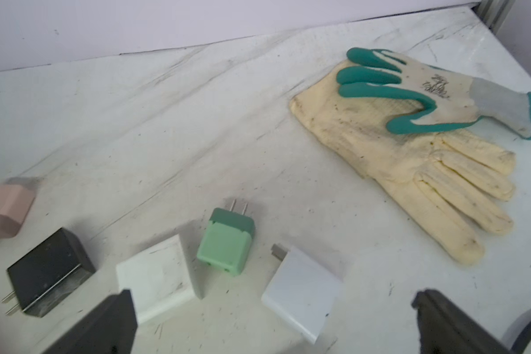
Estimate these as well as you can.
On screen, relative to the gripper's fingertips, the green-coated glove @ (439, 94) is higher.
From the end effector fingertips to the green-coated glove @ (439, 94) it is 37 cm.
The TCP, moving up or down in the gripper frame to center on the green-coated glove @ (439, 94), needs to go 3 cm down.
